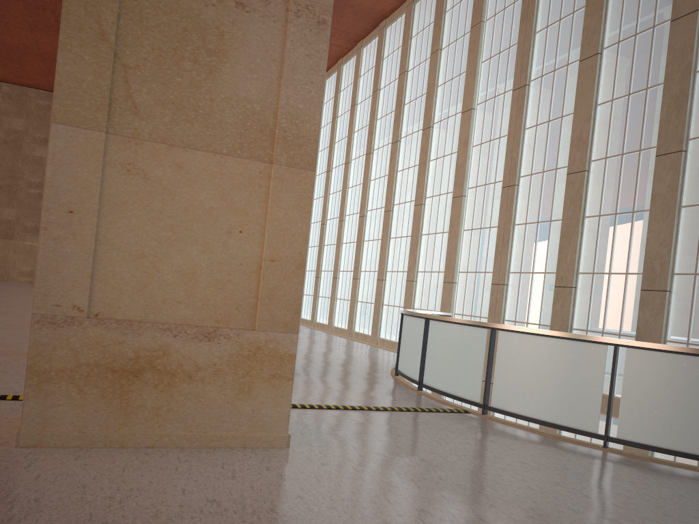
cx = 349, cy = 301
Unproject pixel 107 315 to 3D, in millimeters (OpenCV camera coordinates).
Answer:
(-2736, 158, 6830)

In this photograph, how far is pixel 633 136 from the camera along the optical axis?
656 inches

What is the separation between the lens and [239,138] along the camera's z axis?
23.9 feet

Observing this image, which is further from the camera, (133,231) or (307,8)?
(307,8)

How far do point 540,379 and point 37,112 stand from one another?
56.5m

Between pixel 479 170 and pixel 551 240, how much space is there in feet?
17.9

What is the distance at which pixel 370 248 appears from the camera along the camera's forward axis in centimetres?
3257

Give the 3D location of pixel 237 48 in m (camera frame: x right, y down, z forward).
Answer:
(-1.34, -3.02, 7.22)

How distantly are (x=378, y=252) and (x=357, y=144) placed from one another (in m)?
8.02

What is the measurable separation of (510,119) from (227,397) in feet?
58.5

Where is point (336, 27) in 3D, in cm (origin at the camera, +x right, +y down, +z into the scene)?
(-77, -1587, 3497)

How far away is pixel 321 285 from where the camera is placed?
39.3m

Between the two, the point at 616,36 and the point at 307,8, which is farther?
the point at 616,36

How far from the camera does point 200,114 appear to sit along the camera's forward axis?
710cm

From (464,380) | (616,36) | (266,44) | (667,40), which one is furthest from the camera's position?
(616,36)

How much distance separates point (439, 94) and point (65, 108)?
22.8m

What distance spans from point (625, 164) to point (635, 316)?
14.0 ft

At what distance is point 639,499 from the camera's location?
23.1 feet

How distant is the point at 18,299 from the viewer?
30.6m

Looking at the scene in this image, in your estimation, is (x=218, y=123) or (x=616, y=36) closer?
(x=218, y=123)

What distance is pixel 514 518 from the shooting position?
5937 millimetres

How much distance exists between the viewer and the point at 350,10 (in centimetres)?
3271

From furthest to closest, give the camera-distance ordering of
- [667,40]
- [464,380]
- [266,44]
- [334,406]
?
[667,40] → [464,380] → [334,406] → [266,44]
